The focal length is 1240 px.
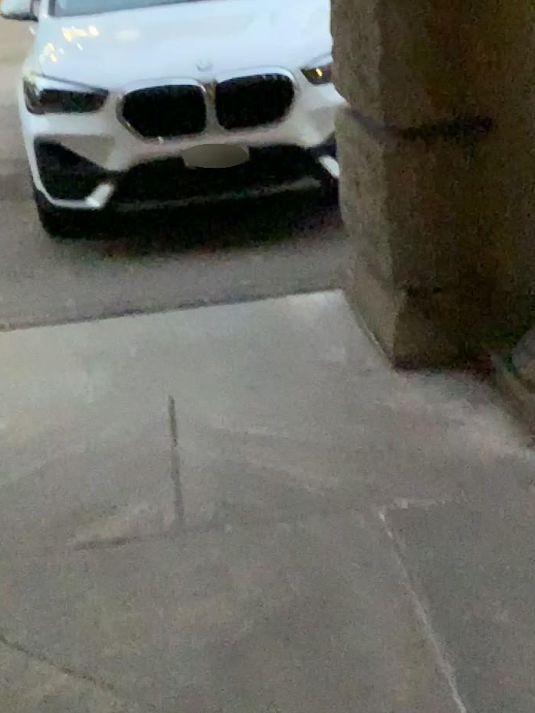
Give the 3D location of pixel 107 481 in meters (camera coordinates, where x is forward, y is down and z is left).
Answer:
(3.35, 0.34, 0.43)

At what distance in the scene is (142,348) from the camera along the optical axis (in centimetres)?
436

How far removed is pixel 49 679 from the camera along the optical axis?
8.16 feet

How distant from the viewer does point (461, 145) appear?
3.81 meters

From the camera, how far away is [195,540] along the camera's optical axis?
300cm

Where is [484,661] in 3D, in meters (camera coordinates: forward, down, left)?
(2.43, 0.60, -0.43)

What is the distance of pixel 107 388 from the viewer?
4.01m

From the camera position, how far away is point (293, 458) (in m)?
3.39

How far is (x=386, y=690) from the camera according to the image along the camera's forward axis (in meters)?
2.37

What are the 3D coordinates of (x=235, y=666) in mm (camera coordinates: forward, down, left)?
(2481, 620, 64)

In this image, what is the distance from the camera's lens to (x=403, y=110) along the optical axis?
148 inches

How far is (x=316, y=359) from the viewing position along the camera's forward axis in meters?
4.09
